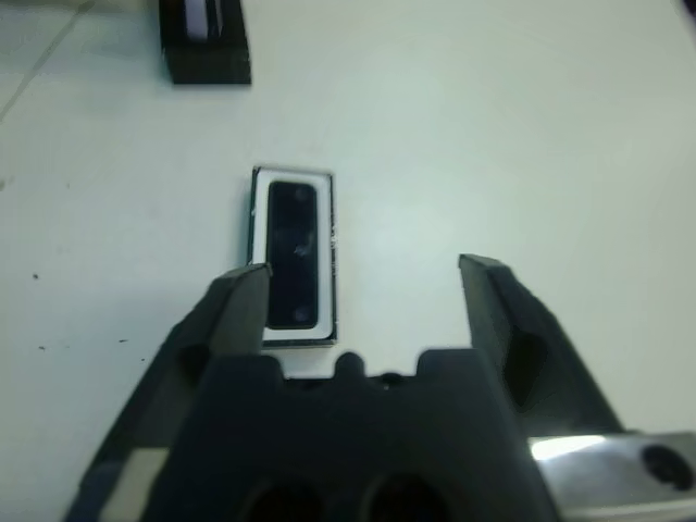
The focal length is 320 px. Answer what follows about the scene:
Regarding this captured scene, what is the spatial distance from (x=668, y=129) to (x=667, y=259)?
0.593ft

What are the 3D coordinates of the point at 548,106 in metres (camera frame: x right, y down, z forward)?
(0.188, -0.171, 0.318)

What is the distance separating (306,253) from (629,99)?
1.388ft

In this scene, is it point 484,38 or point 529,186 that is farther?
point 484,38

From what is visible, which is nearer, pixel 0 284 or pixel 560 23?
pixel 0 284

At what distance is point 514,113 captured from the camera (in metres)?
0.30

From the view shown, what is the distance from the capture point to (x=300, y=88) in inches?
9.88

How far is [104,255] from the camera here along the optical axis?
0.18 meters

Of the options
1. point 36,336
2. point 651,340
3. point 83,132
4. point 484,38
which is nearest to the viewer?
point 36,336

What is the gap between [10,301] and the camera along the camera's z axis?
0.539ft

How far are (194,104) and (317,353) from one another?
19.2 cm

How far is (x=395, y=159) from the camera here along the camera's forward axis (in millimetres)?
253

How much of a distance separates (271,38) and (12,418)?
300mm

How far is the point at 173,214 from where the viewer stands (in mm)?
198

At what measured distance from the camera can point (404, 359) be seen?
8.11 inches

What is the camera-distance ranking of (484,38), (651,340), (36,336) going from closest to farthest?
(36,336) < (651,340) < (484,38)

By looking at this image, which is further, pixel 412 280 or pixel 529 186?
pixel 529 186

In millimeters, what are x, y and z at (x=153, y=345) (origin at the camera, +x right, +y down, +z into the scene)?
(-111, 36, 175)

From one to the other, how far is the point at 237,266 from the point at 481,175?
0.20 metres

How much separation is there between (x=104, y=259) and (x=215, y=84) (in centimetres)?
14.4

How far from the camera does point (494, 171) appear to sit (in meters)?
0.27

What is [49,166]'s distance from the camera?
7.44 inches

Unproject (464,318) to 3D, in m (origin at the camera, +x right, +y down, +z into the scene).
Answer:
(0.074, 0.027, 0.225)
